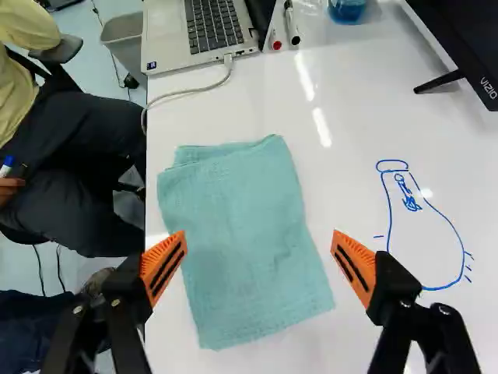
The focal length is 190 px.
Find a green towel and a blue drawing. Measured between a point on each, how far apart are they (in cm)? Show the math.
Green towel: pixel (244, 241), depth ≈ 22.3 cm
Blue drawing: pixel (410, 204), depth ≈ 24.2 cm
Gap across the image ≈ 22.2 cm
Depth gap = 24.2 − 22.3 = 1.9 cm
Distance = √(gap across the image² + depth gap²) = √(22.2² + 1.9²) = 22.3 cm
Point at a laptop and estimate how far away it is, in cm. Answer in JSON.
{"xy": [207, 35], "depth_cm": 35.7}
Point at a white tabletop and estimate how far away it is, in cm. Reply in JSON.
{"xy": [350, 117], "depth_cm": 29.1}
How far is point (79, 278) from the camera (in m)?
0.982
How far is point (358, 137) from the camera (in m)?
0.279
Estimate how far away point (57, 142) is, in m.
0.511
